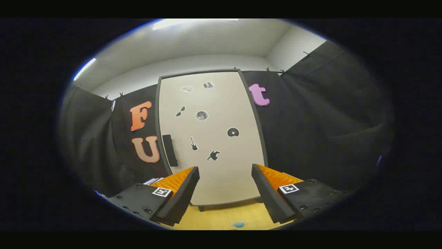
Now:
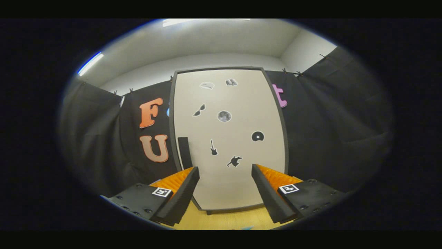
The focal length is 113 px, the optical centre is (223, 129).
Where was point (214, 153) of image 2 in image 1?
[195, 148]
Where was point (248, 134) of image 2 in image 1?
[224, 131]
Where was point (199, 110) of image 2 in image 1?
[180, 111]
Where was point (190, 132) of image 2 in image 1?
[172, 131]
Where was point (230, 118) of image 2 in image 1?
[207, 117]
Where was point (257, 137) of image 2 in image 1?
[233, 133]
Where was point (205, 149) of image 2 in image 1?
[187, 146]
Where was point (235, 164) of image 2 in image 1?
[214, 158]
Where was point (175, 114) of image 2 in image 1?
[159, 115]
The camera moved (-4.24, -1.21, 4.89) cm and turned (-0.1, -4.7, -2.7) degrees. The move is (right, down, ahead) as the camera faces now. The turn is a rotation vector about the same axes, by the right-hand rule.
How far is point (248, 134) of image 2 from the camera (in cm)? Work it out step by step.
Same point in image 1: (224, 131)
Lens distortion: small
With the camera's turn undone = (224, 131) rotated by (0.1, 4.7, 2.7) degrees = (233, 131)
Shift in x = 233 - 248 = -15 px
Pixels from centre = 233 - 223 = 10 px
Depth = (focal length · move right - pixels from centre · move ahead) / shift = (113 · (-4.24) - 10 · 4.89) / (-15) = (-479.12 - 48.9) / (-15) = -528.02 / (-15) = 35.2 cm
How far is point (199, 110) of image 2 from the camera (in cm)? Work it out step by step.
Same point in image 1: (180, 111)
Lens distortion: small
With the camera's turn undone = (180, 111) rotated by (0.1, 4.7, 2.7) degrees = (191, 110)
Shift in x = 191 - 199 = -8 px, too small to triangulate
Depth ≈ 34.8 cm
